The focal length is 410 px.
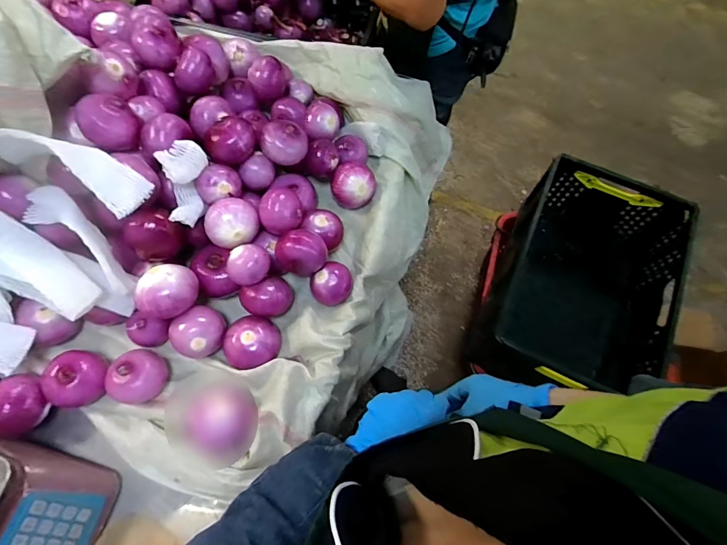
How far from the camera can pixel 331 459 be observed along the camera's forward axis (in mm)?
404

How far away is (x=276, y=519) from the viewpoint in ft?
1.220

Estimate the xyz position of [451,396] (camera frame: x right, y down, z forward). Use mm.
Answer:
(111, 156, 510)

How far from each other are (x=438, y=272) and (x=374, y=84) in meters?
1.085

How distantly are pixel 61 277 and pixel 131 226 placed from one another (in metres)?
0.132

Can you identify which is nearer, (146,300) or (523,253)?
(146,300)

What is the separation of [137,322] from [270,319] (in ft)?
0.708

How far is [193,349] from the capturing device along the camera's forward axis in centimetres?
66.3

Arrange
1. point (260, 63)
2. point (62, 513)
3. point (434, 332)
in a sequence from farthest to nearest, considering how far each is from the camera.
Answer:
point (434, 332) → point (260, 63) → point (62, 513)

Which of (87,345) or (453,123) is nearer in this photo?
(87,345)

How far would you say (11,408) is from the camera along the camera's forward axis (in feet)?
2.051

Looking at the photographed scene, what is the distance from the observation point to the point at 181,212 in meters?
0.661

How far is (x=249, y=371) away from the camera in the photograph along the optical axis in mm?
667

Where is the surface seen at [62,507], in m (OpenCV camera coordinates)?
(-0.445, 0.347, 0.598)

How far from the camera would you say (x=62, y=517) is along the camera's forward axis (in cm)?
59.6

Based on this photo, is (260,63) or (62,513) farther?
(260,63)

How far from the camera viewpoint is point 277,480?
0.406 meters

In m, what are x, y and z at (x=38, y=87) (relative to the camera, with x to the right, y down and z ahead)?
(-0.479, -0.274, 0.598)

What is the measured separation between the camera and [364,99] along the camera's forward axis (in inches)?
32.01

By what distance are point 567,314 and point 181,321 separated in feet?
3.815

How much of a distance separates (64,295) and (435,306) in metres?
1.336

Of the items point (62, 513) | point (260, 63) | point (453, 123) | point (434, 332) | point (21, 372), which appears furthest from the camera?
point (453, 123)

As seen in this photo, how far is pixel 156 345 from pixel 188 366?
64 mm
